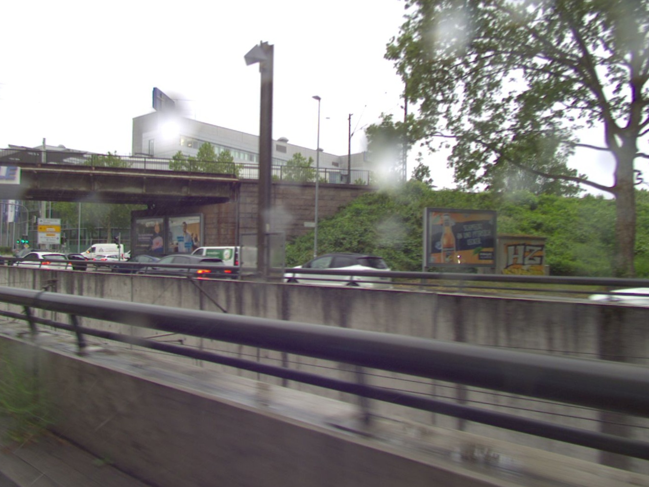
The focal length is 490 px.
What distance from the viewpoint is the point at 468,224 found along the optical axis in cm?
2510

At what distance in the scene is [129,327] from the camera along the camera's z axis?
621 inches

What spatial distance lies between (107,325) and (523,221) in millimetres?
28051

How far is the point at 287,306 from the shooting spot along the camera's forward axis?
12.0m

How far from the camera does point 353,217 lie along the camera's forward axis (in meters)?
32.3

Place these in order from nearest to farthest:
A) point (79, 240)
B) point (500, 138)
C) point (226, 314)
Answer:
1. point (226, 314)
2. point (500, 138)
3. point (79, 240)

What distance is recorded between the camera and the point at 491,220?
83.8ft

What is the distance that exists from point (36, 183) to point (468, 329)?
2835 centimetres

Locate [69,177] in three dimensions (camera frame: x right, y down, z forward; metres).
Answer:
(-15.94, -4.05, 28.87)

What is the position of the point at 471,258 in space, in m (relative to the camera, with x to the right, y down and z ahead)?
(7.12, 0.73, 25.09)

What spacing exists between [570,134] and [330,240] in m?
13.3

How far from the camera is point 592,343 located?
8505 millimetres

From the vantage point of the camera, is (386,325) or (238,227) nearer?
(386,325)

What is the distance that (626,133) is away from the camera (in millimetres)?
20837

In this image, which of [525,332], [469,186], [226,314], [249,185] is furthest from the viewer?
[249,185]

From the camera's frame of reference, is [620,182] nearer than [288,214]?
Yes

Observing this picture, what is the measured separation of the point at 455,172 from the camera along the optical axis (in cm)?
2437

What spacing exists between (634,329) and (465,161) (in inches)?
620

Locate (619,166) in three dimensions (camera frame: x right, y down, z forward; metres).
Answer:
(11.29, -2.88, 20.51)

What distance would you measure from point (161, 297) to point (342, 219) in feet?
64.0

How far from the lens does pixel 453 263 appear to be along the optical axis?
24839 millimetres

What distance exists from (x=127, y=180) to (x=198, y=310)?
775 inches

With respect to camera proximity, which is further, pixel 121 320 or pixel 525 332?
pixel 121 320
